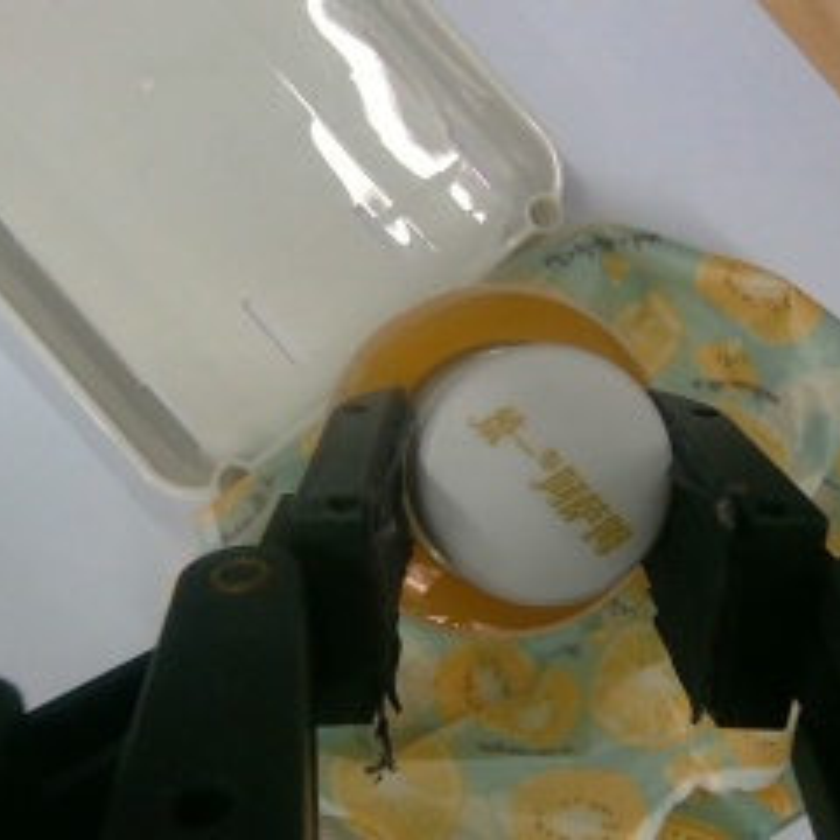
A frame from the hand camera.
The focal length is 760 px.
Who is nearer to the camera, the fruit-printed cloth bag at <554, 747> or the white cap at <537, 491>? The white cap
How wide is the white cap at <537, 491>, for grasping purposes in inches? 1.2 inches
